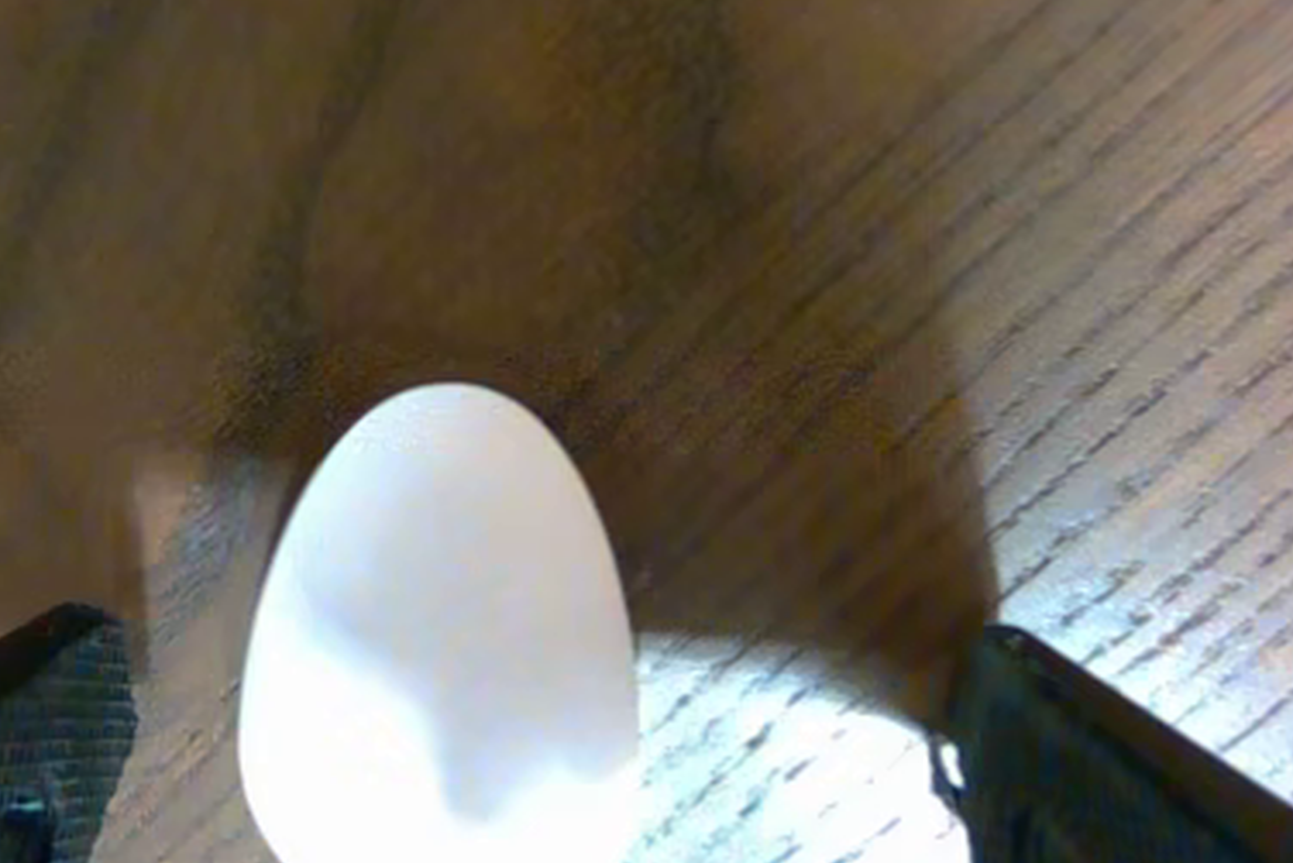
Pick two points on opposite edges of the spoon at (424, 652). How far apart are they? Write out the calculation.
Actual size ≈ 3.4 cm
Opposite edges: (250, 656), (632, 648)
Size in the image = √((632 - 250)² + (656 - 648)²) = 382 px
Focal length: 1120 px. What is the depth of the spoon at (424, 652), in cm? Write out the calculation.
Depth = focal length × actual size / size in the image = 1120 × 3.4 / 382 = 10.0 cm
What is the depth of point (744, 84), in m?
0.09
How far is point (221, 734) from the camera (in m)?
0.10
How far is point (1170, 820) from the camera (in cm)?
6.6
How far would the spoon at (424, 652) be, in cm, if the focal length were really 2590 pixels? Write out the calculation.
Depth = focal length × actual size / size in the image = 2590 × 3.4 / 382 = 23.1 cm
